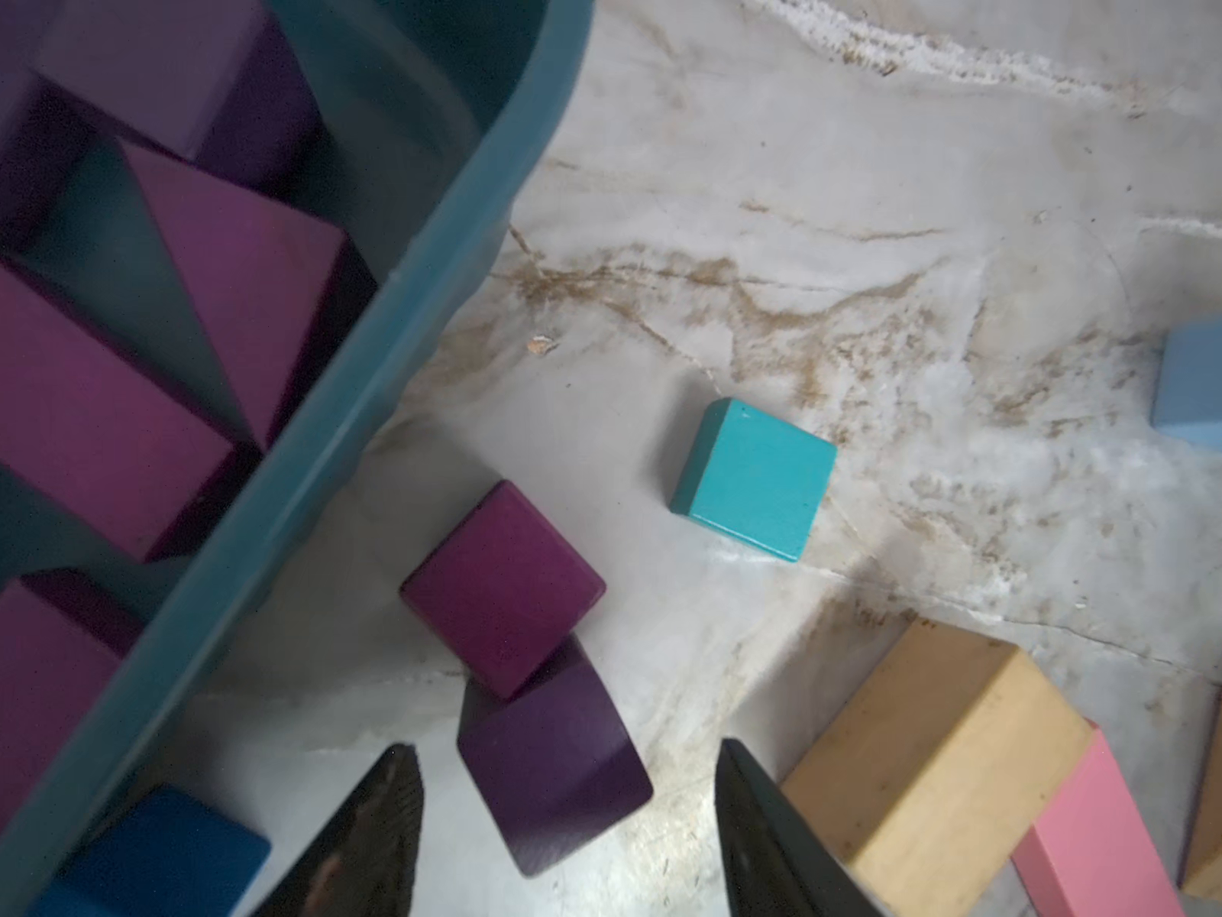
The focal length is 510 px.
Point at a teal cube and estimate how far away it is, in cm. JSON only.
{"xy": [754, 479], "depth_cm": 11.9}
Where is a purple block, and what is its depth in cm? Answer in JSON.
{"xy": [544, 746], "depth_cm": 9.9}
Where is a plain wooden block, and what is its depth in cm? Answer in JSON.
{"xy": [922, 788], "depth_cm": 10.7}
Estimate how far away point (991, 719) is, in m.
0.110
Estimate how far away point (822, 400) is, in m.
0.137
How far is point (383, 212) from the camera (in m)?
0.120
